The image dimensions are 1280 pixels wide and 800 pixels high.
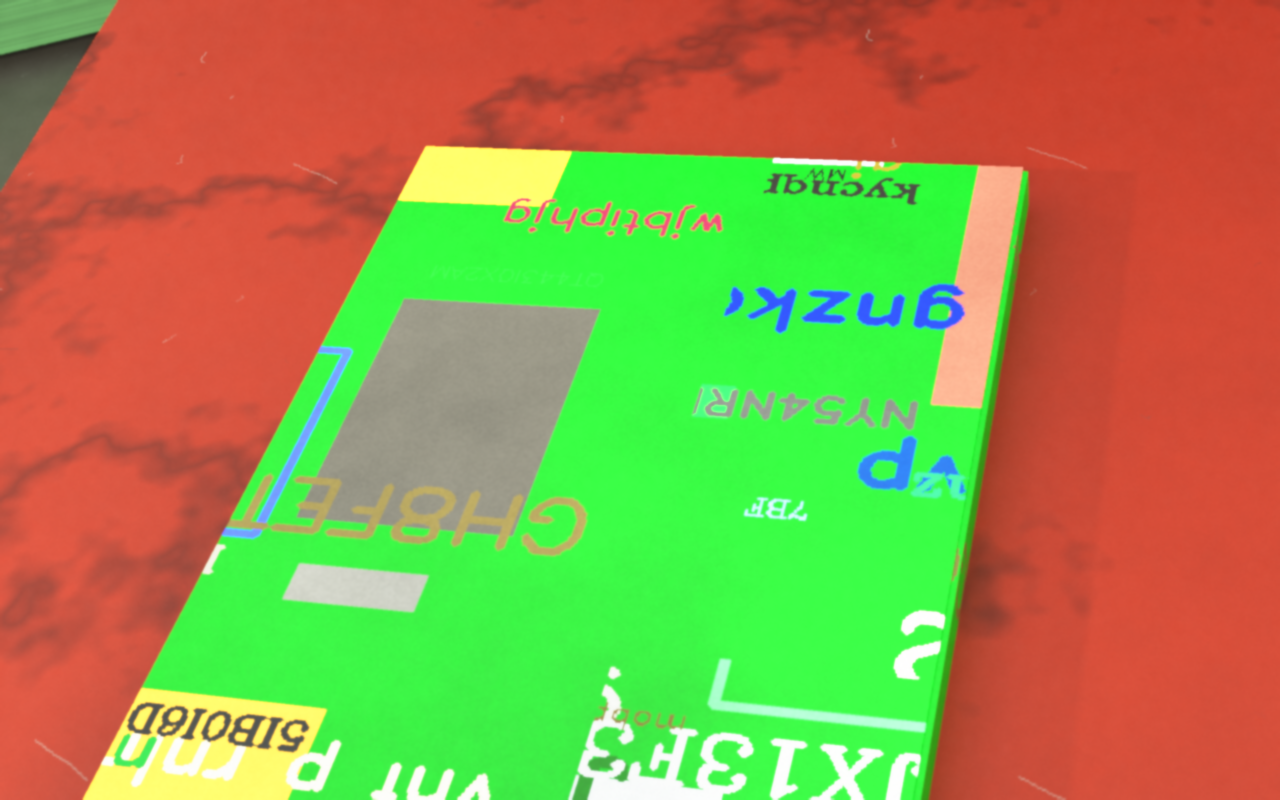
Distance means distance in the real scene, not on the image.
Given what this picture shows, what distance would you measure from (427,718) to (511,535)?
0.041m

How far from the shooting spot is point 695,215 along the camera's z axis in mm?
414

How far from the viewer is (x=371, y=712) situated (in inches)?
12.90

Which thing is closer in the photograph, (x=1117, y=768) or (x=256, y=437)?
(x=1117, y=768)

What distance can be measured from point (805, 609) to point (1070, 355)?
0.086m

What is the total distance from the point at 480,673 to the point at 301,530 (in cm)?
5.0

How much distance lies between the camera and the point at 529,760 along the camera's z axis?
1.037 feet

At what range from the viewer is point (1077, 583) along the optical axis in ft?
1.118

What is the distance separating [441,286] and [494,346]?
0.023 m

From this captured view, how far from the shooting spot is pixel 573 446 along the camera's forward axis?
36.8 centimetres

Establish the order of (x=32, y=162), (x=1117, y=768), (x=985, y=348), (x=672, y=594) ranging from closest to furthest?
1. (x=1117, y=768)
2. (x=672, y=594)
3. (x=985, y=348)
4. (x=32, y=162)

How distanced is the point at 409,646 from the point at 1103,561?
0.386 ft

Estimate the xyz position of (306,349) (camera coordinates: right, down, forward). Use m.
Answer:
(-0.068, -0.010, 0.414)

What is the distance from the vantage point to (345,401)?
0.385 m

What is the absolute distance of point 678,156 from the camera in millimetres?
430

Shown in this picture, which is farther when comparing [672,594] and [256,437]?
[256,437]

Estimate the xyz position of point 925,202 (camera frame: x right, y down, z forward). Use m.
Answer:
(0.057, -0.040, 0.407)

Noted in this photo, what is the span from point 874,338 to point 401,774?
12.3 cm

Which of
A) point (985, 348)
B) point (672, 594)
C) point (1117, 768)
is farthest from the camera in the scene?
point (985, 348)

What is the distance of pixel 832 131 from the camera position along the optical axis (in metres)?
0.446

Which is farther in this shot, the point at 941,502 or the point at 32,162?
the point at 32,162

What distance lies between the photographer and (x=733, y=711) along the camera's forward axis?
0.318 meters

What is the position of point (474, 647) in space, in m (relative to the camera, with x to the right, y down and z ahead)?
(-0.027, 0.041, 0.335)
